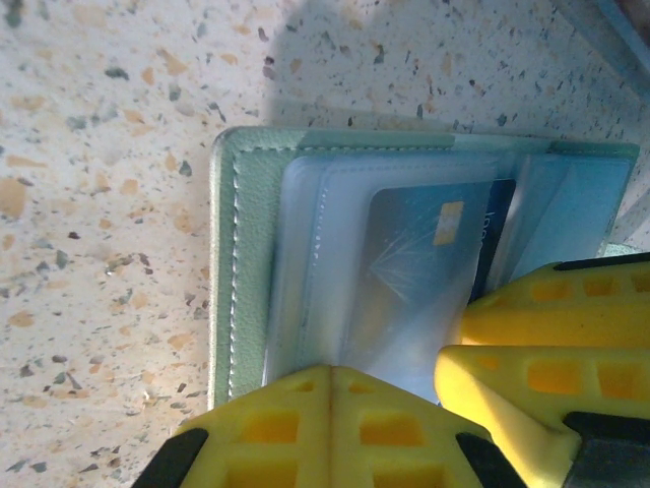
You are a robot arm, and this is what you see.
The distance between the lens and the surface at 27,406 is 6.7 centimeters.
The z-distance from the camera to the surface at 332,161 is 7.1 centimeters.
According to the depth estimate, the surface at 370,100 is 8.2 centimeters from the camera.
